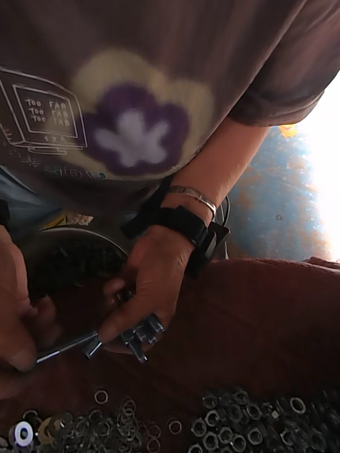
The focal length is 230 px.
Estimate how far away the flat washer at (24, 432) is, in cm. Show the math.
Edge pixels: (23, 420), (23, 447)
Actual span: about 2.7 cm
Span in the image = 447 - 420 = 27 px
Distance from the camera = focal length * actual span / span in the image = 230 * 2.7 / 27 = 23.0 cm
